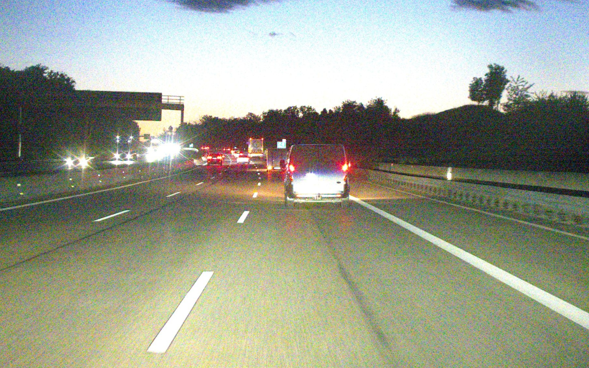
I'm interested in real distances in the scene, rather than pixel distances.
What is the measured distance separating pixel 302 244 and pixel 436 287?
22.5ft

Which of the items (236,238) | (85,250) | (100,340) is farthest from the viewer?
(236,238)

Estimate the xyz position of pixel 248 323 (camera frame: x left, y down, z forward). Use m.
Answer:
(0.43, 1.30, 10.55)

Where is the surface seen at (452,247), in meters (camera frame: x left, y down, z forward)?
(-2.72, 1.10, 19.41)

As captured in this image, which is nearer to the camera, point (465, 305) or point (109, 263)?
point (465, 305)

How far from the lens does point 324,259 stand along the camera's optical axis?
17428 millimetres

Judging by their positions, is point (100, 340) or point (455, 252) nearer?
point (100, 340)

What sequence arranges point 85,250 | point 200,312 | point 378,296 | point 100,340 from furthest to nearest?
1. point 85,250
2. point 378,296
3. point 200,312
4. point 100,340

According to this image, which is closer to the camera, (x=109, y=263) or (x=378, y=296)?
(x=378, y=296)

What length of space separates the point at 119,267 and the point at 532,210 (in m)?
17.7

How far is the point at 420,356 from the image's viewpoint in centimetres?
883

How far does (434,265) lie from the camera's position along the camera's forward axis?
16.5 m

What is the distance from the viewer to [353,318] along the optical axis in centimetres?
1092

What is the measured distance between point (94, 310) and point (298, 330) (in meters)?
2.40

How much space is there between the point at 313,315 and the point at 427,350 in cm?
223

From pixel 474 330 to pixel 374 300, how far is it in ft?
7.88

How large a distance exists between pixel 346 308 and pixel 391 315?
0.64 meters

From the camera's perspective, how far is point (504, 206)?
34237 mm

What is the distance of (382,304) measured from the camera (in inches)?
467

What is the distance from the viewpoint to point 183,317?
36.0 feet

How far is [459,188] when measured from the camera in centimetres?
4303

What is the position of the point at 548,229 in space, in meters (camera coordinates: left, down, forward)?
(-5.48, 0.98, 24.31)

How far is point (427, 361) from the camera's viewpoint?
862 cm
